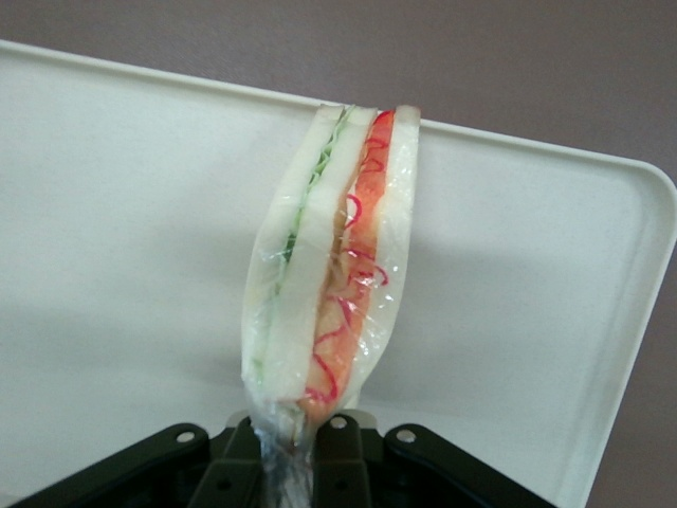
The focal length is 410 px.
> Who's closer to the camera, the sandwich at x=329, y=266 or the spot at x=555, y=464?
sandwich at x=329, y=266
> Need the closer of the spot at x=577, y=427 and the spot at x=151, y=482 to the camera.
spot at x=151, y=482
> At what distance from the camera does the spot at x=219, y=84 appear, in centimeters? Number only.
19.8
> The spot at x=512, y=64: how much farther than the spot at x=416, y=430, in centimeters? Number only.
9.7
